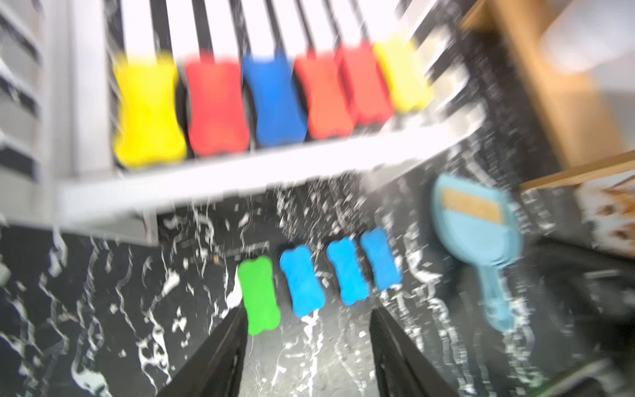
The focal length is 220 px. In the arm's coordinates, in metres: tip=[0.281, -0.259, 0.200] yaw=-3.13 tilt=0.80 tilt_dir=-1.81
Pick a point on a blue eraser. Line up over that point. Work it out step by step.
Blue eraser: pixel (296, 263)
Where the gripper would land: (273, 288)
Error right in the image ≈ 0.025 m
Error up in the image ≈ 0.025 m
Image right, in the arm's axes = (cos(yaw), sin(yaw)) = (cos(-3.13), sin(-3.13)) = (-1.000, -0.012)
Image up, in the arm's axes = (-sin(yaw), cos(yaw)) = (0.012, -1.000)
Move = error right × image right + error up × image up = 0.025 × (-1.000, -0.012) + 0.025 × (0.012, -1.000) = (-0.025, -0.025) m
Goal = tip + move = (0.281, -0.259) + (-0.025, -0.025) = (0.256, -0.284) m
Length of the move = √((-0.025)² + (-0.025)²) = 0.035 m
Lined up before moving (within 0.02 m)? 0.035 ≥ 0.02, so no
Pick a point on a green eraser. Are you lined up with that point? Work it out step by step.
Green eraser: pixel (254, 270)
Where the gripper would land: (273, 288)
Error right in the image ≈ -0.022 m
Error up in the image ≈ 0.017 m
Image right, in the arm's axes = (cos(yaw), sin(yaw)) = (cos(-3.13), sin(-3.13)) = (-1.000, -0.012)
Image up, in the arm's axes = (-sin(yaw), cos(yaw)) = (0.012, -1.000)
Move = error right × image right + error up × image up = -0.022 × (-1.000, -0.012) + 0.017 × (0.012, -1.000) = (0.022, -0.017) m
Goal = tip + move = (0.281, -0.259) + (0.022, -0.017) = (0.303, -0.276) m
Length of the move = √(0.022² + (-0.017)²) = 0.028 m
Lined up (within 0.02 m)? 0.028 ≥ 0.02, so no
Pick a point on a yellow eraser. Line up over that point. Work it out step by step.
Yellow eraser: pixel (148, 142)
Where the gripper would land: (273, 288)
Error right in the image ≈ -0.091 m
Error up in the image ≈ 0.087 m
Image right, in the arm's axes = (cos(yaw), sin(yaw)) = (cos(-3.13), sin(-3.13)) = (-1.000, -0.012)
Image up, in the arm's axes = (-sin(yaw), cos(yaw)) = (0.012, -1.000)
Move = error right × image right + error up × image up = -0.091 × (-1.000, -0.012) + 0.087 × (0.012, -1.000) = (0.092, -0.086) m
Goal = tip + move = (0.281, -0.259) + (0.092, -0.086) = (0.373, -0.345) m
Length of the move = √(0.092² + (-0.086)²) = 0.126 m
Lined up before moving (within 0.02 m)? 0.126 ≥ 0.02, so no
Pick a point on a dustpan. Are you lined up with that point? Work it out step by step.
Dustpan: pixel (486, 244)
Where the gripper would land: (273, 288)
Error right in the image ≈ 0.317 m
Error up in the image ≈ 0.051 m
Image right, in the arm's axes = (cos(yaw), sin(yaw)) = (cos(-3.13), sin(-3.13)) = (-1.000, -0.012)
Image up, in the arm's axes = (-sin(yaw), cos(yaw)) = (0.012, -1.000)
Move = error right × image right + error up × image up = 0.317 × (-1.000, -0.012) + 0.051 × (0.012, -1.000) = (-0.316, -0.055) m
Goal = tip + move = (0.281, -0.259) + (-0.316, -0.055) = (-0.035, -0.314) m
Length of the move = √((-0.316)² + (-0.055)²) = 0.321 m
Lined up (within 0.02 m)? 0.321 ≥ 0.02, so no
